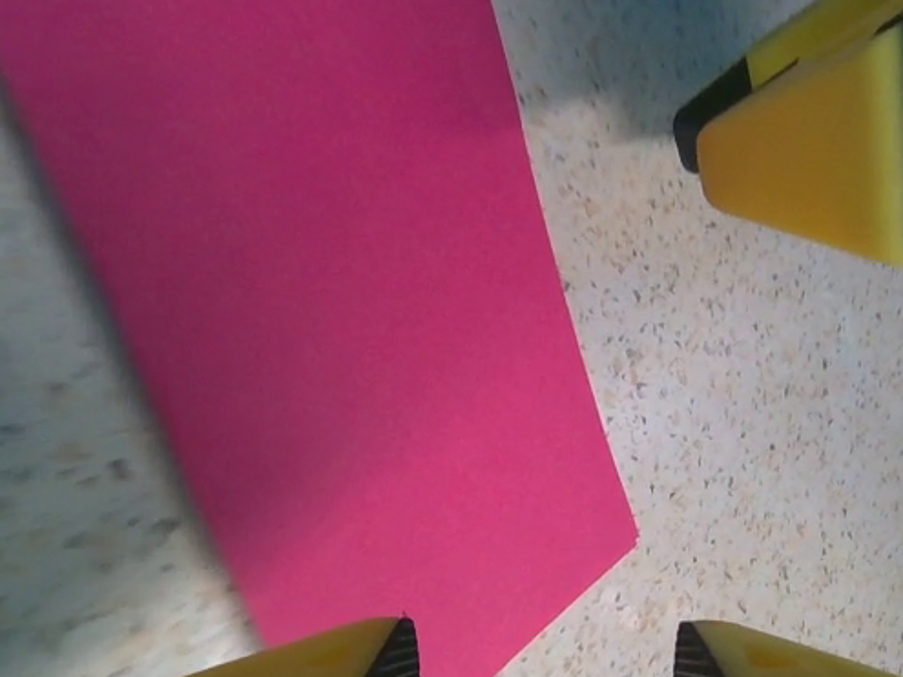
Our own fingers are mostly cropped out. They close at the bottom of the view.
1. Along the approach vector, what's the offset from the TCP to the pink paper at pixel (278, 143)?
Roughly 0.065 meters.
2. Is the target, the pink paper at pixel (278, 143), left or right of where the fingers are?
Left, I think.
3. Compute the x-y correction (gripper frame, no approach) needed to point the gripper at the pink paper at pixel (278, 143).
Move 0.049 meters to the left and 0.055 meters up.
